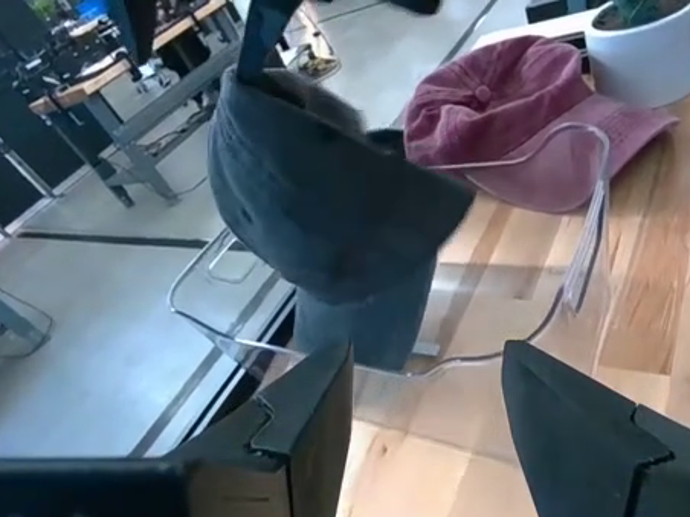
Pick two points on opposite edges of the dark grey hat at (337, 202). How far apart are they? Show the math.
Physical size ~ 12.8 cm
Edge pixels: (210, 125), (432, 260)
Size in the image = sqrt((432 - 210)**2 + (260 - 125)**2) = 260 px
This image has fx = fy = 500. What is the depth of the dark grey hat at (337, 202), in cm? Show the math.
Distance = focal length * physical size / size in the image = 500 * 12.8 / 260 = 24.6 cm
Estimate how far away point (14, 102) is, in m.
3.62
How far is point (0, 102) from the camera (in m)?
3.57
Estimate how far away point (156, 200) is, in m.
3.28
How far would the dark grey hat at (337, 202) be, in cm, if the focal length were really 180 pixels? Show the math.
Distance = focal length * physical size / size in the image = 180 * 12.8 / 260 = 8.9 cm
